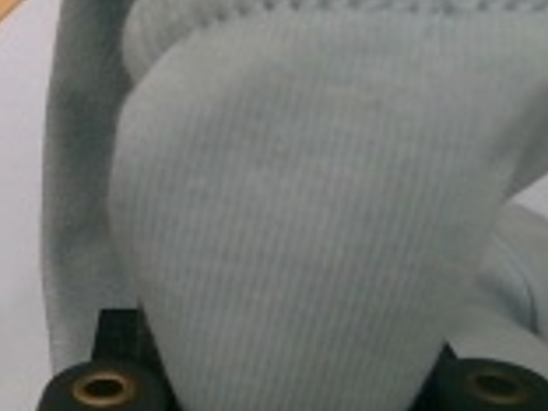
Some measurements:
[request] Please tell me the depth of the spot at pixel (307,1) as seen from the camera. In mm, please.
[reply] ~71mm
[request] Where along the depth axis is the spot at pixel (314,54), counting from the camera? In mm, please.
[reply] ~71mm
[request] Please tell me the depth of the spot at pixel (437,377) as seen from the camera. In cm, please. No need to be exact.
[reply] ~8cm
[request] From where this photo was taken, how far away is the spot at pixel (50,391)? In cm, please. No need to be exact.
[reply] ~7cm
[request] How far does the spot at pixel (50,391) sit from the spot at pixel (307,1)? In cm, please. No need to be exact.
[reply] ~5cm
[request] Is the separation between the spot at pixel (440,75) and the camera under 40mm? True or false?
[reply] False
